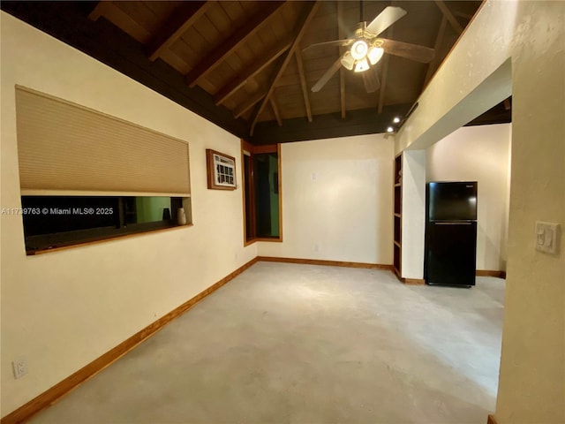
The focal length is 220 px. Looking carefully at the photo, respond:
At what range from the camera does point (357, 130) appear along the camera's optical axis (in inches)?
163

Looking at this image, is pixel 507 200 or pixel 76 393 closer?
pixel 76 393

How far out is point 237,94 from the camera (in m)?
3.64

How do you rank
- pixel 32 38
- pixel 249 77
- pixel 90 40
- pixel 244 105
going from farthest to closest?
pixel 244 105, pixel 249 77, pixel 90 40, pixel 32 38

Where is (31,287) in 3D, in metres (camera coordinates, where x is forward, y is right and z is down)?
(1.43, -1.61, 0.48)

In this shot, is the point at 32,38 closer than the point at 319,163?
Yes

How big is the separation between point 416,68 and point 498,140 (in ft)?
5.88

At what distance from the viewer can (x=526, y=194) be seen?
3.31 ft

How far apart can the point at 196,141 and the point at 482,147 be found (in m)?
4.41

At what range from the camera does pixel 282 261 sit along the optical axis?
15.6ft

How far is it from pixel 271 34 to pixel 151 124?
1867 millimetres

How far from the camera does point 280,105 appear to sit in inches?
165

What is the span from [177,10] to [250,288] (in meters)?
3.34

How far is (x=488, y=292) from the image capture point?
3.05 metres

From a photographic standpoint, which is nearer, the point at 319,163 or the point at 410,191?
the point at 410,191

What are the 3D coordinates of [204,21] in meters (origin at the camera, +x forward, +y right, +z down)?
(2.34, -0.81, -1.98)

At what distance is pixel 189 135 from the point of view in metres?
2.85

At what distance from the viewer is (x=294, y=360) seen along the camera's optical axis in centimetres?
185

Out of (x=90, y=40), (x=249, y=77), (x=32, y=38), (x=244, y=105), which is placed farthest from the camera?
(x=244, y=105)

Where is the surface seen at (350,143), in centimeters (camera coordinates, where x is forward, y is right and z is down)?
(422, 127, -129)

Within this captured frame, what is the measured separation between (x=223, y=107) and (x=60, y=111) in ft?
7.64

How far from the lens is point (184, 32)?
230cm

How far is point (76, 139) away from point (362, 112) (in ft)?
13.2
